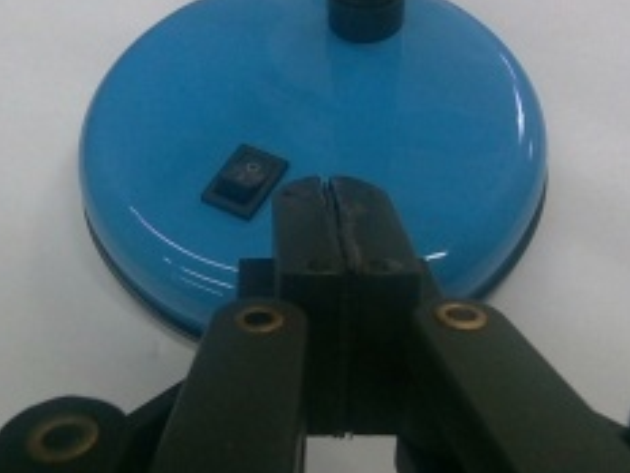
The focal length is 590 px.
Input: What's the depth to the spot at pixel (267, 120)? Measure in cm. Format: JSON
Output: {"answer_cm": 16.6}
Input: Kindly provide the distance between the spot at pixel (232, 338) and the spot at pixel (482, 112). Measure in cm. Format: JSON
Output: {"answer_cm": 12.3}
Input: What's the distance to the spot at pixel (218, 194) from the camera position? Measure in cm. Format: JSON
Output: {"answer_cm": 15.1}
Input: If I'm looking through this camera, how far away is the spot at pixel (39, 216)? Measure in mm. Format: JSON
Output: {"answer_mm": 179}
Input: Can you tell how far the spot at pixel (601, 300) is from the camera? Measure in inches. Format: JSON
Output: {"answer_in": 6.4}
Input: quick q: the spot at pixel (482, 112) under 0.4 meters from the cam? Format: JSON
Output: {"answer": true}
